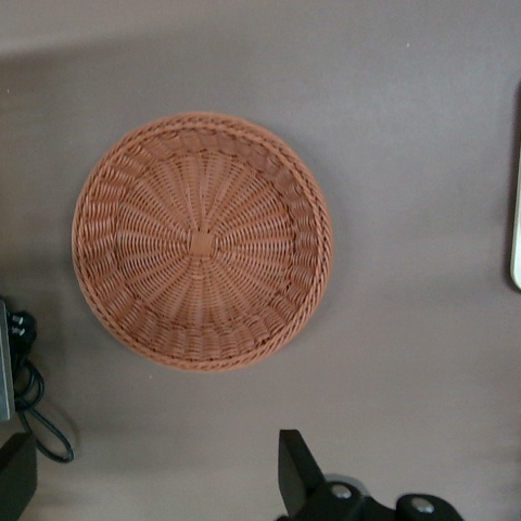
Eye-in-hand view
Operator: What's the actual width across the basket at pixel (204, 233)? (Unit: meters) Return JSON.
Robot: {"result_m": 0.288}
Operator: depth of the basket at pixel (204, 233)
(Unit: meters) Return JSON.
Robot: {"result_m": 0.499}
